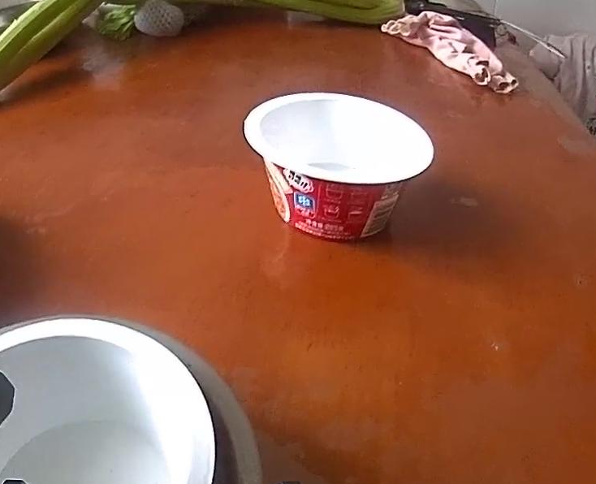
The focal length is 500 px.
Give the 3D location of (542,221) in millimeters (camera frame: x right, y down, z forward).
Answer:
(183, -25, 344)

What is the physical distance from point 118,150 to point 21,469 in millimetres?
265

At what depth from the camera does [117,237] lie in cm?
28.9

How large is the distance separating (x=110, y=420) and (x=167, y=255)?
117mm

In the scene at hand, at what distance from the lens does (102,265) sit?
0.269 meters

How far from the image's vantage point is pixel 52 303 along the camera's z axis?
0.244 meters

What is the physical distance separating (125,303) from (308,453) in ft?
0.405

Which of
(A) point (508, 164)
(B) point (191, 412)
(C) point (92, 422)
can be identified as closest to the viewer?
(B) point (191, 412)

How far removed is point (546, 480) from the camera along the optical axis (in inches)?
7.61

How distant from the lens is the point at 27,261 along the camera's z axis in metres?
0.269

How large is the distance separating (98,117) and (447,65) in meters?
0.405

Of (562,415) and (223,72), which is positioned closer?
(562,415)

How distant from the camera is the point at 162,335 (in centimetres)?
17.6

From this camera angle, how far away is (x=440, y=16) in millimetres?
576

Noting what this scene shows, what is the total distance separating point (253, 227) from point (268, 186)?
0.149ft

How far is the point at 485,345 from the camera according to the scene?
249 millimetres

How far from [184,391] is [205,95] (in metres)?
0.356

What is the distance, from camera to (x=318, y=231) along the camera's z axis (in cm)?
29.3

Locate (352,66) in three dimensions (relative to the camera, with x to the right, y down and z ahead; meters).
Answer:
(0.069, -0.194, 0.531)

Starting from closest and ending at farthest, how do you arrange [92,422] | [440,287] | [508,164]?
[92,422] → [440,287] → [508,164]

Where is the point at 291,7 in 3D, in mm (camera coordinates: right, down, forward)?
(10, -318, 631)

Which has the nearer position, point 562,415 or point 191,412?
point 191,412

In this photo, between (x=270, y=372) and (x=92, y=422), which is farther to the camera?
(x=270, y=372)
